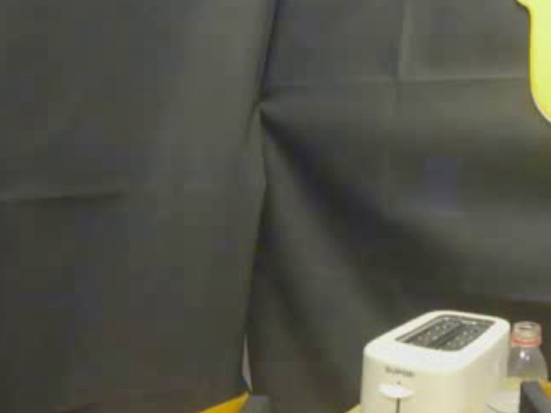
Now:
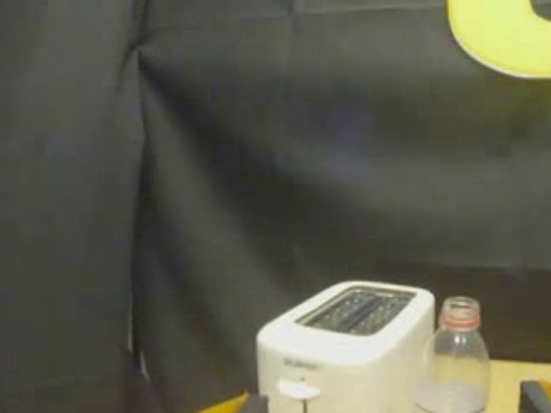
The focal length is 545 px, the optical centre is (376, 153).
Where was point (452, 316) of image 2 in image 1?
[520, 336]
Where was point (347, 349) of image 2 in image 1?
[437, 360]
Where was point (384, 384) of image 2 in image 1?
[464, 389]
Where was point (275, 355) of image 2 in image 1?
[378, 364]
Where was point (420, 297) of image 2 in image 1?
[498, 324]
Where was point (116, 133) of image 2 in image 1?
[241, 178]
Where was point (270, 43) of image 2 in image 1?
[377, 103]
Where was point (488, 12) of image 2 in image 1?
out of view
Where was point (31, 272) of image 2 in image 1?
[163, 293]
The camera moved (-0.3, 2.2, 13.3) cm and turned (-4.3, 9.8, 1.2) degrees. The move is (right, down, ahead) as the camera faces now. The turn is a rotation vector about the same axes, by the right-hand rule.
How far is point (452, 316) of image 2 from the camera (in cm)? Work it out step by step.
Match in image 1: (520, 336)
Lens distortion: too large to triangulate
Depth ≈ 43.4 cm
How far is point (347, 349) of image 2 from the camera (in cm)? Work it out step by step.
Match in image 1: (437, 360)
Lens distortion: too large to triangulate
Depth ≈ 46.4 cm
